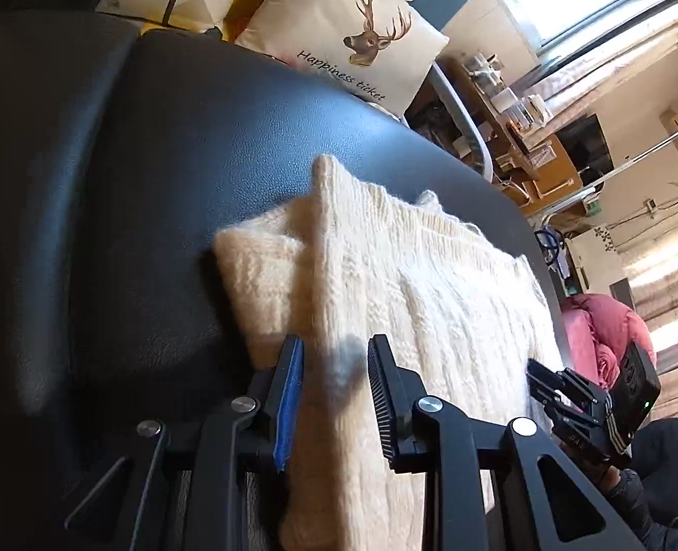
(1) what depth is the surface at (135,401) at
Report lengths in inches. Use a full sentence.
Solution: Seen from the camera, the surface at (135,401) lies at a depth of 4 in.
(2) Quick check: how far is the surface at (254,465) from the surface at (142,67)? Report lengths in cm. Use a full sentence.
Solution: The estimated distance from the surface at (142,67) to the surface at (254,465) is 24 cm.
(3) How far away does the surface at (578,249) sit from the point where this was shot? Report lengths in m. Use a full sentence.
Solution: From where the picture was taken, the surface at (578,249) is about 2.32 m away.
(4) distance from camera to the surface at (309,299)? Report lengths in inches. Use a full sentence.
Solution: The estimated depth of the surface at (309,299) from the camera is 5 in.
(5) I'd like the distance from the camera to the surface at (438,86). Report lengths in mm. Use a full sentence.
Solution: The estimated depth of the surface at (438,86) from the camera is 759 mm.
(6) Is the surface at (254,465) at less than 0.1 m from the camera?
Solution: Yes
